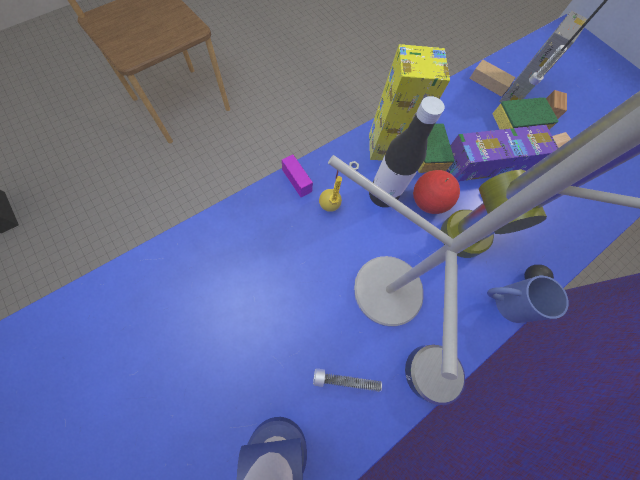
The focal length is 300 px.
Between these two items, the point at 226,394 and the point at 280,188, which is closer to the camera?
the point at 226,394

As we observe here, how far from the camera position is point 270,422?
41.6cm

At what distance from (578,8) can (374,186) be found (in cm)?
105.3

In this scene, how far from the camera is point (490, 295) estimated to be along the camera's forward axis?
50.3cm

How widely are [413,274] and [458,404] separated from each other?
0.959m

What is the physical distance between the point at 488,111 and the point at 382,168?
39.1cm

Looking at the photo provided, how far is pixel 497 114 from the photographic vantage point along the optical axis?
67.4 cm

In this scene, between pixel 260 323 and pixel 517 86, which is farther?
pixel 517 86

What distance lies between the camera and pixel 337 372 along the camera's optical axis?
474mm

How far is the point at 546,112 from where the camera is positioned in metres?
0.653

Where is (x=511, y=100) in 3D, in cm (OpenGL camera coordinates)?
(42.6, 31.0, -65.8)

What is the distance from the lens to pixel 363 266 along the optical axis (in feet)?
1.726

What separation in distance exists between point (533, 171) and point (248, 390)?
0.504 m

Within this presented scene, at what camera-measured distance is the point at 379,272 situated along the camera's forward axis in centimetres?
52.3

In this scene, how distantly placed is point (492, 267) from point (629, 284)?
909 mm

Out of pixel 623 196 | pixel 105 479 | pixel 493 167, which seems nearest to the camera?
pixel 623 196

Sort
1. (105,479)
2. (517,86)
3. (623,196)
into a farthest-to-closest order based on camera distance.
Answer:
(517,86) > (105,479) > (623,196)

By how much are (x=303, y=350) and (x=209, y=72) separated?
1942 mm

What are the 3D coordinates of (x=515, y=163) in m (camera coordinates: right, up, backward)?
(0.388, 0.152, -0.588)

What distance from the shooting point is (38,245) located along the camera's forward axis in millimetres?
1395

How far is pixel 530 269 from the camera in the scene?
0.530 meters

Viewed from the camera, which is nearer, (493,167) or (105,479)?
(105,479)

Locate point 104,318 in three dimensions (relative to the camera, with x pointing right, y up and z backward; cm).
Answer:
(-34.7, -12.6, -47.7)
